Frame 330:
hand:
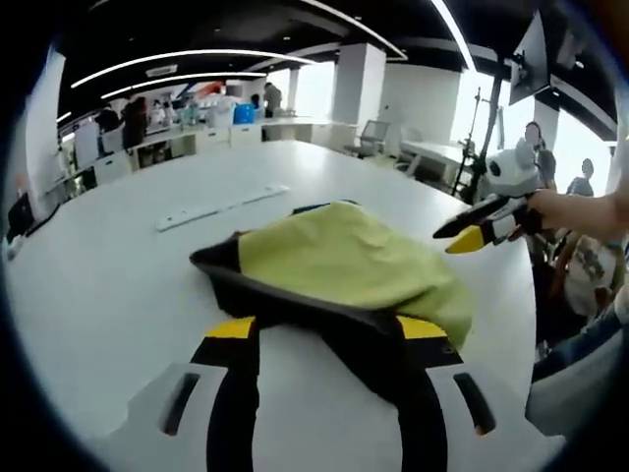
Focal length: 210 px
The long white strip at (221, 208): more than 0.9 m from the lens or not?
No.

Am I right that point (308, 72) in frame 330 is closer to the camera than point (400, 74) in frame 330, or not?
No.

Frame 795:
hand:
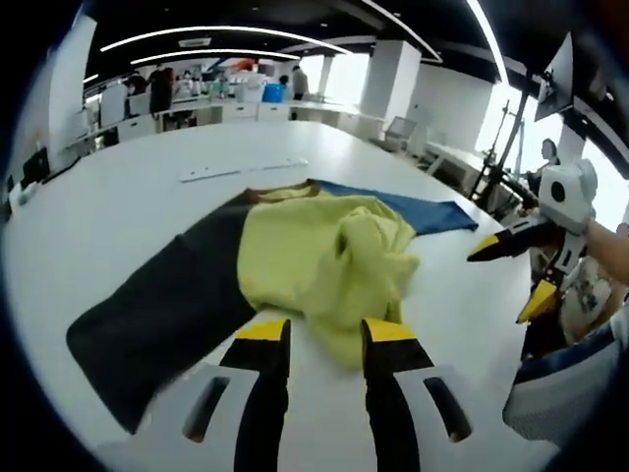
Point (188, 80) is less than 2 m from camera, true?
No.

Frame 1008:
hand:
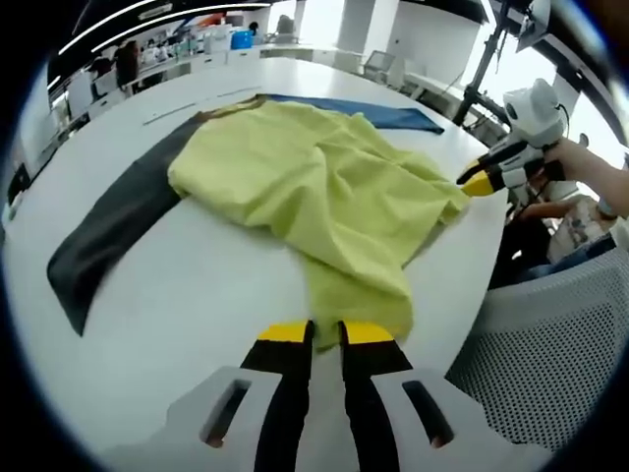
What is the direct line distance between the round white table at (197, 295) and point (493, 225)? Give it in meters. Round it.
Point (493, 225) lies at a distance from the round white table at (197, 295) of about 0.3 m.

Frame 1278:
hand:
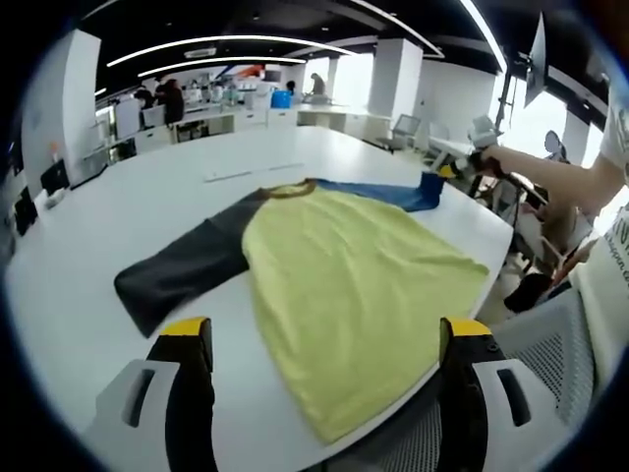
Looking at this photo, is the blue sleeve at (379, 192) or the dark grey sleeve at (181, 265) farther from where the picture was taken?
Depth comparison of the blue sleeve at (379, 192) and the dark grey sleeve at (181, 265): the farther is the blue sleeve.

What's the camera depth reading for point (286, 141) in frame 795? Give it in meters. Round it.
The image puts point (286, 141) in frame 795 at a depth of 0.6 m.

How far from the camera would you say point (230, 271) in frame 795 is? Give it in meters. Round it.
The z-distance from the camera to point (230, 271) in frame 795 is 0.2 m.

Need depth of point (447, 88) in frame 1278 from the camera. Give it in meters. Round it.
The z-distance from the camera to point (447, 88) in frame 1278 is 3.1 m.

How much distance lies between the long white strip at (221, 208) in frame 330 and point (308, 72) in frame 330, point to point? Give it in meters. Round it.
A string stretched from the long white strip at (221, 208) in frame 330 to point (308, 72) in frame 330 would measure 5.8 m.

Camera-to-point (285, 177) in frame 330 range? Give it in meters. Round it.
Measured from the camera, point (285, 177) in frame 330 is 0.5 m away.

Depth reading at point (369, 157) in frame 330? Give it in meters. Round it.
Point (369, 157) in frame 330 appears at a camera distance of 3.1 m.

